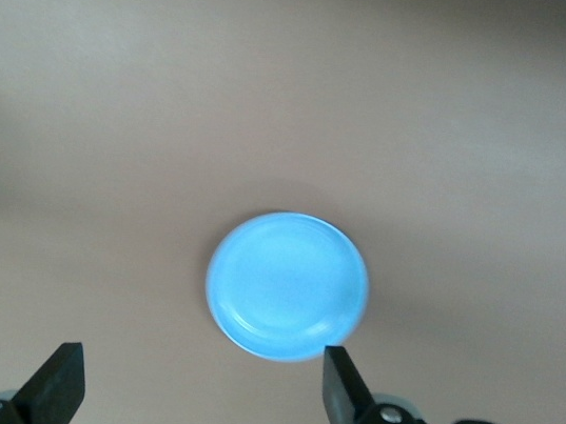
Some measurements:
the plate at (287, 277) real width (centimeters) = 20.3
